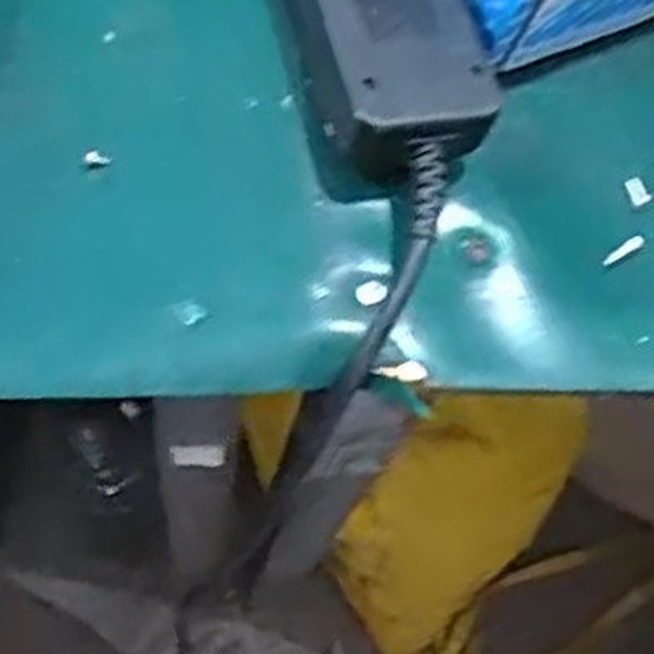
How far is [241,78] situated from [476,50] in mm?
87

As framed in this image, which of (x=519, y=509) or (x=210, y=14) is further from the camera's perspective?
(x=519, y=509)

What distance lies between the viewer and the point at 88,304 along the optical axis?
1.138ft

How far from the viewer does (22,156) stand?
36.7 centimetres

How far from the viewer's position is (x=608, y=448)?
3.468 feet

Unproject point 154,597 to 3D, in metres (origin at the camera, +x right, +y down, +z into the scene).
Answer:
(-0.167, 0.256, 0.994)

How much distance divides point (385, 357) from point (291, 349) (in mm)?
31

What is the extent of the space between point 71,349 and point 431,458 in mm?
482

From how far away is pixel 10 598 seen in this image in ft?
3.197

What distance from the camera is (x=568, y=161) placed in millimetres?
386

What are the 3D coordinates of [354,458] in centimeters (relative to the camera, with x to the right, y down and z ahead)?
(1.1, 5.6, 46.1)

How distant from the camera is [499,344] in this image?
0.355m

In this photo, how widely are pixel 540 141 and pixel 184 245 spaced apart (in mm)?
139

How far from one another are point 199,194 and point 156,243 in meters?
0.024

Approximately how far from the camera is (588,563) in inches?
41.78

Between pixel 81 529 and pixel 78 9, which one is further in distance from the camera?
pixel 81 529

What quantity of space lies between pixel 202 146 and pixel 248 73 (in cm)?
3.5

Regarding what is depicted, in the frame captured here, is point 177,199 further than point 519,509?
No

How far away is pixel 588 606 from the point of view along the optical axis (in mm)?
1053

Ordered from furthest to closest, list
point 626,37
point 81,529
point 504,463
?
point 81,529 → point 504,463 → point 626,37

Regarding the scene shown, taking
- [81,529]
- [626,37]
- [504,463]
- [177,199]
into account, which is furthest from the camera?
[81,529]

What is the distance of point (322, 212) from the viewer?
1.187ft

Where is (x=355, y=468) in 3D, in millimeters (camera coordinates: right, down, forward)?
(12, 63, 479)
